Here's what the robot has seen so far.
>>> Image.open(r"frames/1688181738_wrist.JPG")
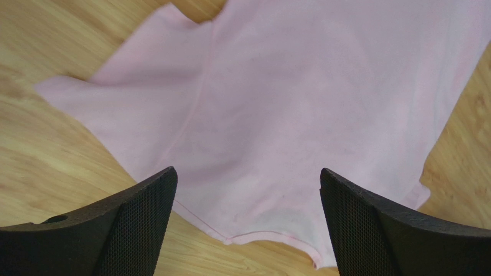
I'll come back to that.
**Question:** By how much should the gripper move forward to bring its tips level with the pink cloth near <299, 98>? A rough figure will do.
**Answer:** around 7 inches

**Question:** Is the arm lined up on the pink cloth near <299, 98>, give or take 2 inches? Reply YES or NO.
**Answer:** NO

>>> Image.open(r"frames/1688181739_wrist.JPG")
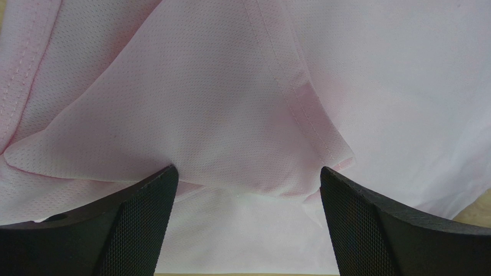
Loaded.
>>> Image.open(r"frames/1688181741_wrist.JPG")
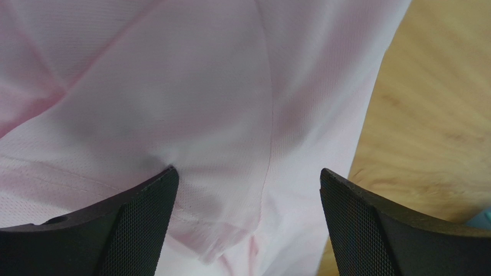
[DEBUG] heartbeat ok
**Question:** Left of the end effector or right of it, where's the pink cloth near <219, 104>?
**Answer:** left

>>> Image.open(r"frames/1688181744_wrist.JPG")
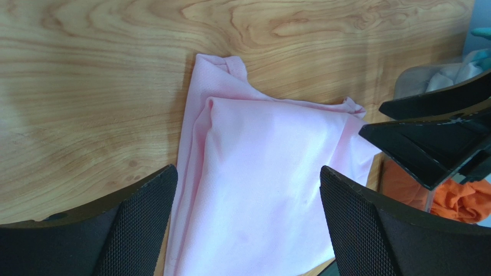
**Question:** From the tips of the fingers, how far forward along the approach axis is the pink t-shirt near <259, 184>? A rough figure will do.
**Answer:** around 1 inch

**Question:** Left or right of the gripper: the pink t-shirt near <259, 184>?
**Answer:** right

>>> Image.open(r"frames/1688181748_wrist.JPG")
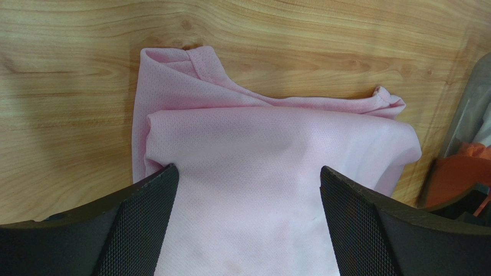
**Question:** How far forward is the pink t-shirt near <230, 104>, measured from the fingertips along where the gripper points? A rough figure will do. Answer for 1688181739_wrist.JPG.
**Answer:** around 1 inch

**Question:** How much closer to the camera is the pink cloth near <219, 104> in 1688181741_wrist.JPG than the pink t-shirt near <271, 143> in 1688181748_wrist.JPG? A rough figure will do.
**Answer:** 2 inches

